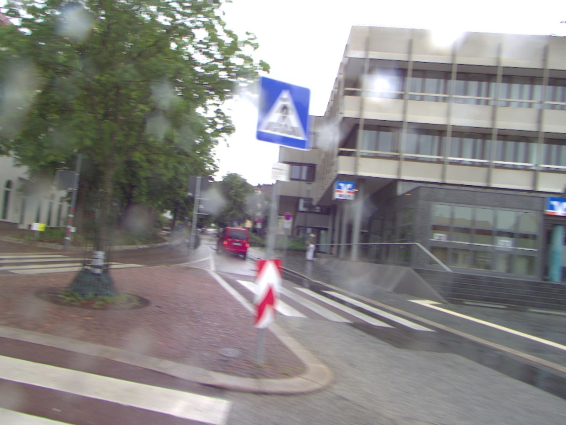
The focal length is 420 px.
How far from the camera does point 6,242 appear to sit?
52.9 feet

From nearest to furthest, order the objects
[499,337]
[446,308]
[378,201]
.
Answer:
[499,337], [446,308], [378,201]

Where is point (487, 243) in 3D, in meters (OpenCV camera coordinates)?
(9.83, 1.48, 21.59)

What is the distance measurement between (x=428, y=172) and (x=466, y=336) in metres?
17.6

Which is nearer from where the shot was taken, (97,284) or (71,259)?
(97,284)

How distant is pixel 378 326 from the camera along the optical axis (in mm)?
9396

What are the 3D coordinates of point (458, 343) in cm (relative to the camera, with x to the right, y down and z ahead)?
(347, 253, 872)

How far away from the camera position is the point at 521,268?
21684mm

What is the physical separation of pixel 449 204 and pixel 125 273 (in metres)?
16.3

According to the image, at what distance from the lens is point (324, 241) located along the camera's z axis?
153 ft

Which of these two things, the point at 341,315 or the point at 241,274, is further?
the point at 241,274

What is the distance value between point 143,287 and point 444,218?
16.6m

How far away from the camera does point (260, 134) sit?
4.91 m

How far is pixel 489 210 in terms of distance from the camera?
21686mm

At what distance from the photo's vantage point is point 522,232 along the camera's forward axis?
2160 centimetres

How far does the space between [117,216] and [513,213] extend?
66.0 feet

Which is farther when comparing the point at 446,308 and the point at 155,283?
the point at 446,308

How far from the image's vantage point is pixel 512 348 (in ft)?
28.9

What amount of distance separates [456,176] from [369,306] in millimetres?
15809

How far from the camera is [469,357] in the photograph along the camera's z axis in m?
7.65

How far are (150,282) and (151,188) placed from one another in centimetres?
1793

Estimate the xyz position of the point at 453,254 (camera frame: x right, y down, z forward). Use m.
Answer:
(9.49, 2.29, 24.84)

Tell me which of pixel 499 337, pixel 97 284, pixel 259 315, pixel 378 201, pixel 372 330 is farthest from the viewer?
pixel 378 201
